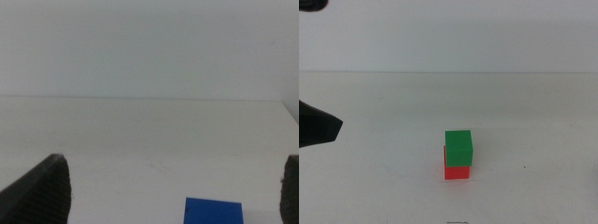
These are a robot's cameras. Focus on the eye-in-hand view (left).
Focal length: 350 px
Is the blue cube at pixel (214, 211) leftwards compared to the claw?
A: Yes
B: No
B
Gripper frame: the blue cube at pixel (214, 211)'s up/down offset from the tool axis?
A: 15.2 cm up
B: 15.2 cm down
B
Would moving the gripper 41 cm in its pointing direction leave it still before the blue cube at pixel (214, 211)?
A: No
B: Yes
A
